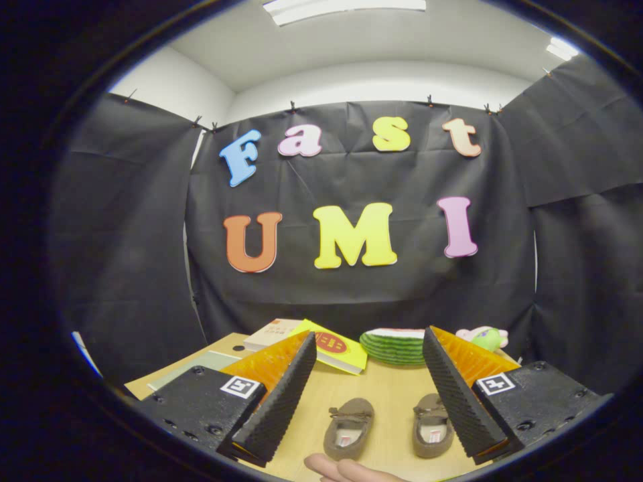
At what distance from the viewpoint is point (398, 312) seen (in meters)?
0.866

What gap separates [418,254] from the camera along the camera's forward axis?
872 millimetres

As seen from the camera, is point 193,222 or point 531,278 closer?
point 531,278

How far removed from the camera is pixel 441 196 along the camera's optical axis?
87.6 centimetres

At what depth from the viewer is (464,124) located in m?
0.869

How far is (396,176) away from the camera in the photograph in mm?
945

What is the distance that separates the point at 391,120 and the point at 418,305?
110.2 cm

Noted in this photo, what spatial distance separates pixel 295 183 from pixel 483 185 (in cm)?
92.3

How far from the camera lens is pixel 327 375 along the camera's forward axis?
1.903ft

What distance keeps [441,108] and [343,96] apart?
60.7 centimetres

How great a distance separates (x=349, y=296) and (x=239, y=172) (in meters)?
0.978

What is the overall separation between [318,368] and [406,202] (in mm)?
858

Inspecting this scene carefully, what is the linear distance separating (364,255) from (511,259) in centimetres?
70.8

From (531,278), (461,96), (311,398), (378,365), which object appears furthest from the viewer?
(461,96)

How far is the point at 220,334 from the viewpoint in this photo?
1021 mm

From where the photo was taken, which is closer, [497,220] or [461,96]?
[497,220]

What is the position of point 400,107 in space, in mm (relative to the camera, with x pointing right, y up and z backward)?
(395, 894, -982)

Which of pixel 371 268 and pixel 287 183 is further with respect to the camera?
pixel 287 183

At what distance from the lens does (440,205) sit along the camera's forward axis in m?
0.866

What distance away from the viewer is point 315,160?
1.046 meters

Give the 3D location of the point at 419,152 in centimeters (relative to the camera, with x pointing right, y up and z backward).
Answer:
(46.2, 51.8, -93.1)

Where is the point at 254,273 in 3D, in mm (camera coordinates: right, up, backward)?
(-333, -175, -1027)

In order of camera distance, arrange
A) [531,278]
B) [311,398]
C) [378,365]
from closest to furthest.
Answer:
[311,398] → [378,365] → [531,278]
